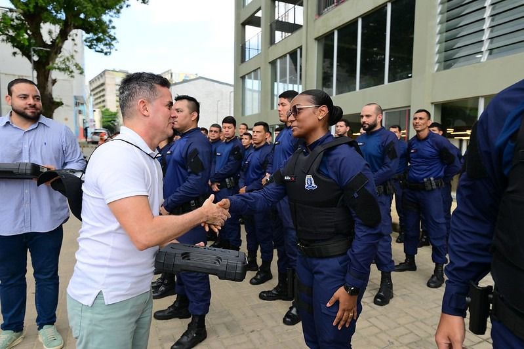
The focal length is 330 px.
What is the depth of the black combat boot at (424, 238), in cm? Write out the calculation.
Opposite edges: (424, 230), (421, 247)
Real span ≈ 32.1 cm
Apparent span = √((424 − 421)² + (247 − 230)²) = 17 px
Distance from the camera = focal length × real span ÷ apparent span = 330 × 32.1 ÷ 17 = 623.1 cm
